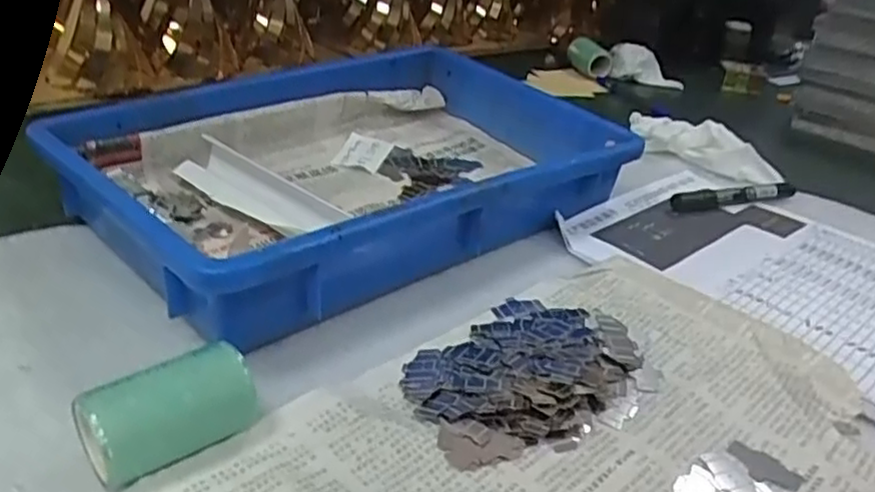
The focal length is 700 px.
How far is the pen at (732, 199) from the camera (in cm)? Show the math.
Opposite edges: (670, 205), (795, 188)
Physical size parallel to the image plane ≈ 10.7 cm
Size in the image = √((795 − 670)² + (205 − 188)²) = 126 px
Depth = focal length × physical size ÷ size in the image = 700 × 10.7 ÷ 126 = 59.4 cm
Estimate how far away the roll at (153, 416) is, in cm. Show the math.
Opposite edges: (83, 449), (252, 379)
Physical size parallel to the image plane ≈ 7.7 cm
Size in the image = √((252 − 83)² + (449 − 379)²) = 183 px
Depth = focal length × physical size ÷ size in the image = 700 × 7.7 ÷ 183 = 29.5 cm
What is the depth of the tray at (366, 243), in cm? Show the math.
Opposite edges: (107, 243), (636, 135)
Physical size parallel to the image plane ≈ 40.0 cm
Size in the image = √((636 − 107)² + (243 − 135)²) = 540 px
Depth = focal length × physical size ÷ size in the image = 700 × 40.0 ÷ 540 = 51.9 cm
